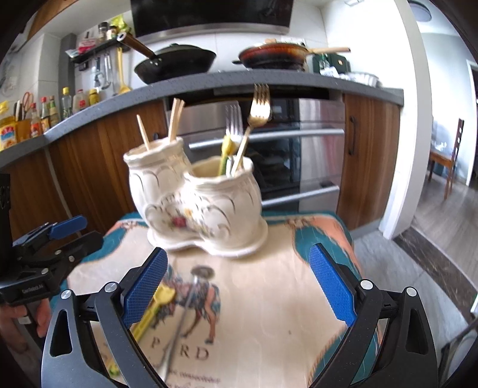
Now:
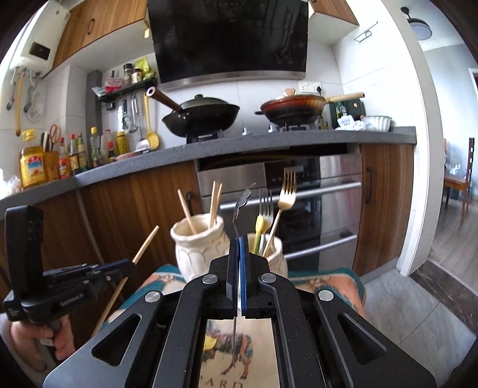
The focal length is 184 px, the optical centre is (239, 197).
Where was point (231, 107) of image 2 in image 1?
[207, 53]
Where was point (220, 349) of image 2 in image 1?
[181, 303]
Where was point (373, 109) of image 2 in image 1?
[359, 68]
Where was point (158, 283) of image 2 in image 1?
[120, 230]
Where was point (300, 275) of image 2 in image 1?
[277, 214]
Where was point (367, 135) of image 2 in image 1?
[351, 84]
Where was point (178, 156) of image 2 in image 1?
[145, 95]
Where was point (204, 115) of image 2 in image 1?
[178, 61]
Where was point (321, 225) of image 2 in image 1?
[300, 172]
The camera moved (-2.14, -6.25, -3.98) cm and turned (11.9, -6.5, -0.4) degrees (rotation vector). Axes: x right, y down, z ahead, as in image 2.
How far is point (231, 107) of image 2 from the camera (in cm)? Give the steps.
In image 1: (207, 53)
Lens distortion: too large to triangulate
Depth by eye ≈ 71.0 cm
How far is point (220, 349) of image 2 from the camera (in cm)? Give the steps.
In image 1: (181, 303)
Lens distortion: too large to triangulate
Depth by eye ≈ 19.7 cm
